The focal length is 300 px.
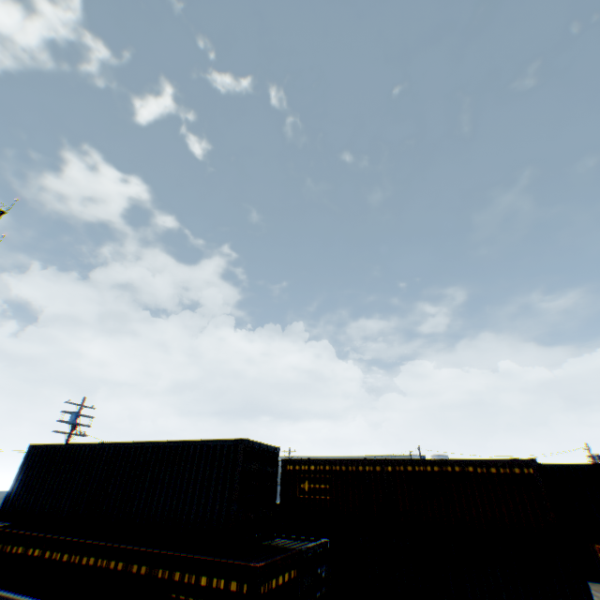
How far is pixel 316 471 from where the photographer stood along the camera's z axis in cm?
1623

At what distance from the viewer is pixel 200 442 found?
36.0 feet

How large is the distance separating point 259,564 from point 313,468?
9.64 meters

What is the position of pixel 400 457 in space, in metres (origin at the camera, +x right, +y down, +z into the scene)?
(18.07, 28.15, 53.78)

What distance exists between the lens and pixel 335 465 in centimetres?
1603

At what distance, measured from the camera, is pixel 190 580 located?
775 centimetres

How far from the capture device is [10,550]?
10.4 m

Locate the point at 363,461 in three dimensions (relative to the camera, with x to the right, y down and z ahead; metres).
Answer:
(3.28, 8.39, 15.56)

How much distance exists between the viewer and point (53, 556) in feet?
31.7

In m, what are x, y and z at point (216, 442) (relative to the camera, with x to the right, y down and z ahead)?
(-3.00, 5.09, 10.74)

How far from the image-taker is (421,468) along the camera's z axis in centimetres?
1446

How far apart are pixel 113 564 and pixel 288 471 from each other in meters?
9.55

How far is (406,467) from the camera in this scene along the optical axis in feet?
48.3

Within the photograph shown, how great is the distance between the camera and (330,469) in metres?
16.0

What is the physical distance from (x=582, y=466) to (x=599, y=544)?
863cm
